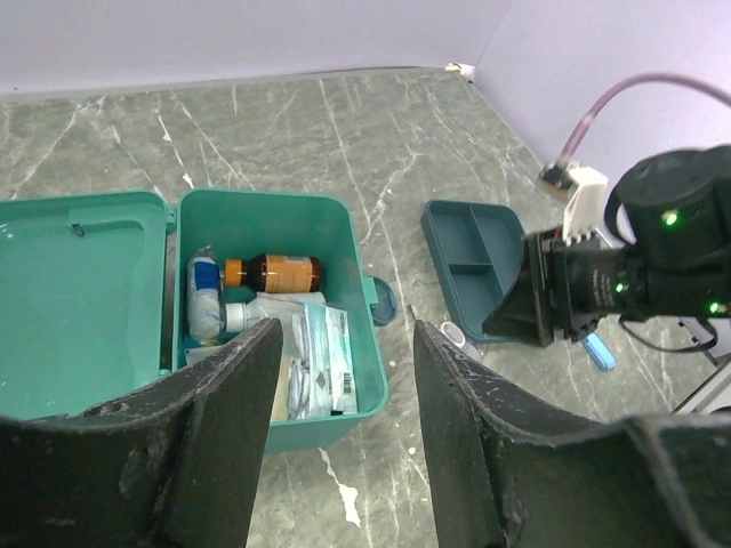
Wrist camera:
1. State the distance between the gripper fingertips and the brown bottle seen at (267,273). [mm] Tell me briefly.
About 331 mm.
